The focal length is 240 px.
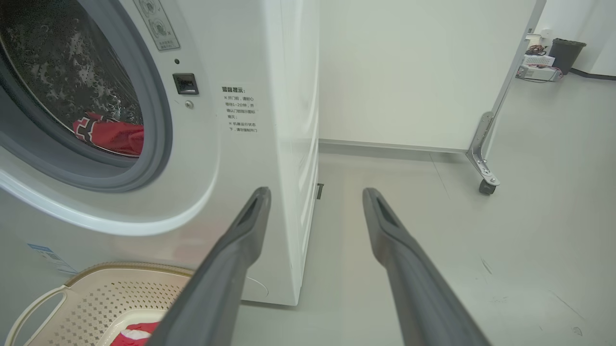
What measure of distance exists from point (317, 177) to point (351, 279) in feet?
1.29

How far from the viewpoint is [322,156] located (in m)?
1.00

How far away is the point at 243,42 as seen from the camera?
193 mm

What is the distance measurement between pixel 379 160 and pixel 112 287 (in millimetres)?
917

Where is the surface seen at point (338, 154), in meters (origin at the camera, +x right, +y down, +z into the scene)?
(0.130, -0.151, 1.016)

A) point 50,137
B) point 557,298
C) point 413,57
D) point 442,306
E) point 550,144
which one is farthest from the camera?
point 550,144

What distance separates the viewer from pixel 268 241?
1.162 feet

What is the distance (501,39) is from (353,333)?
87.7cm

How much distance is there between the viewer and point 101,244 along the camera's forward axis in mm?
408

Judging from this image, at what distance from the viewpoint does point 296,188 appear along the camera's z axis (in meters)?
0.38

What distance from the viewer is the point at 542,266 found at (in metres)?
0.56

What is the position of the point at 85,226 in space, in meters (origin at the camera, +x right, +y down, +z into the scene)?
(-0.373, 0.063, 0.379)

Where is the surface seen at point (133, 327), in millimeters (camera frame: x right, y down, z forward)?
(-343, 273, 443)

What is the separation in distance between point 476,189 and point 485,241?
0.818 ft

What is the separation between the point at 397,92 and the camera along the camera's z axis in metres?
0.78

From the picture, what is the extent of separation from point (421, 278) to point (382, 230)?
24 millimetres

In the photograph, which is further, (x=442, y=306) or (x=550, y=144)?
(x=550, y=144)

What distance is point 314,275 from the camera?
564mm

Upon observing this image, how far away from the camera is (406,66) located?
728 millimetres

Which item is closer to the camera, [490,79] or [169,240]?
[169,240]

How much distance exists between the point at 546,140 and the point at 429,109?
0.80 meters

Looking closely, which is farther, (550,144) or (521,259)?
(550,144)

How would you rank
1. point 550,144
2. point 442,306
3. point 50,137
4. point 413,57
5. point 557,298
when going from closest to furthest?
point 442,306 < point 50,137 < point 557,298 < point 413,57 < point 550,144
